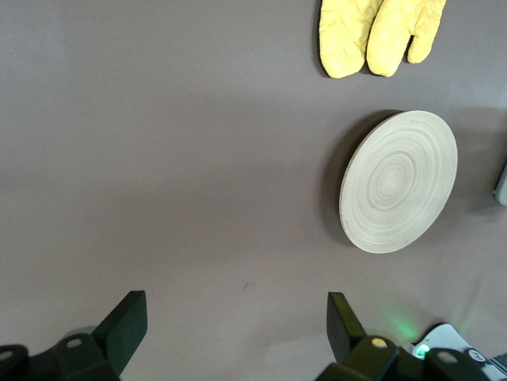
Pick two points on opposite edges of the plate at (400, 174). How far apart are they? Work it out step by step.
Real size ≈ 29.5 cm
Opposite edges: (362, 249), (434, 114)
Size in pixels = √((434 − 362)² + (249 − 114)²) = 153 px
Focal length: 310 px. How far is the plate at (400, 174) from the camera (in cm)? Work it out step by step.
Distance = focal length × real size ÷ size in pixels = 310 × 29.5 ÷ 153 = 59.8 cm
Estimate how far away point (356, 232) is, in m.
0.618
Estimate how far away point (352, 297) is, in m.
0.739
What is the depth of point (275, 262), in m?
0.612
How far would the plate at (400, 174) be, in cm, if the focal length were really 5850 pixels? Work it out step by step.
Distance = focal length × real size ÷ size in pixels = 5850 × 29.5 ÷ 153 = 1127.9 cm
